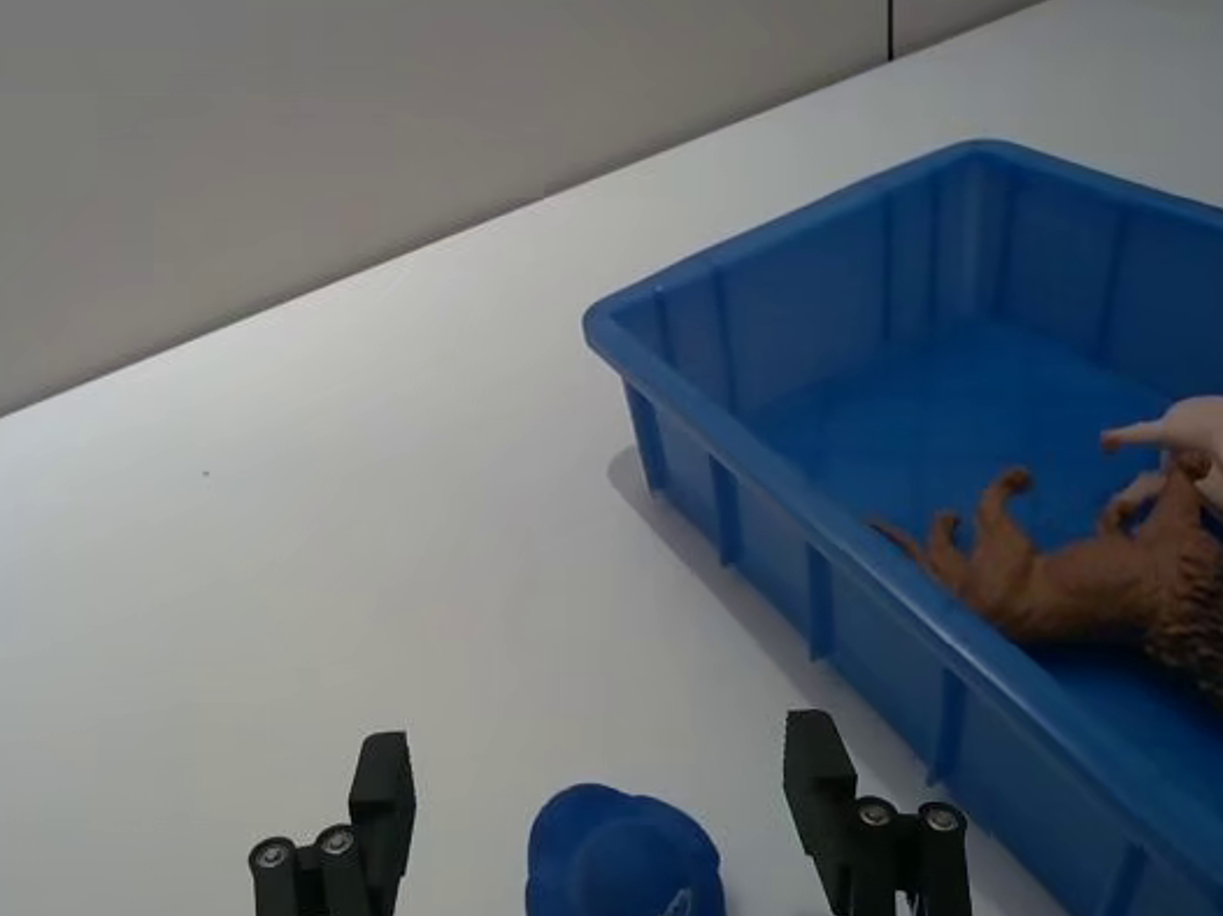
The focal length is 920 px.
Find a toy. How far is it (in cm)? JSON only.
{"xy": [619, 866], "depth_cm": 19.0}
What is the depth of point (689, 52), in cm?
56.1
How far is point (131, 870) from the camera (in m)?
0.254
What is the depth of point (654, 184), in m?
0.533
